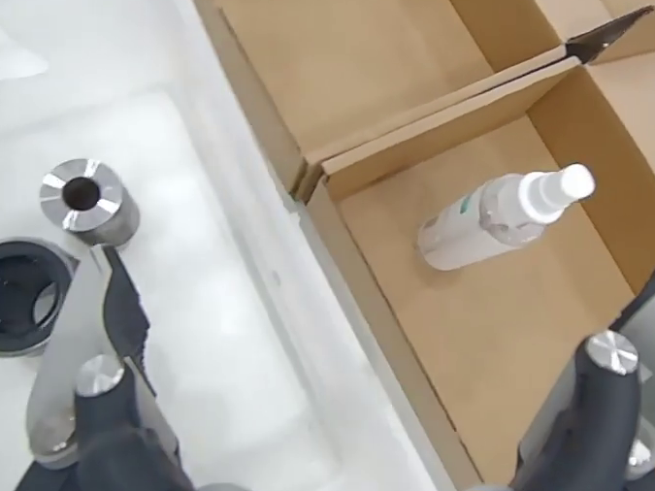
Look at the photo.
### What's the grasp width for the white bottle?
3.7cm

### Depth of the white bottle from the viewer?
22.7cm

### Along the viewing direction, how far away is the silver cylinder seen at (83, 196)?
23.7cm

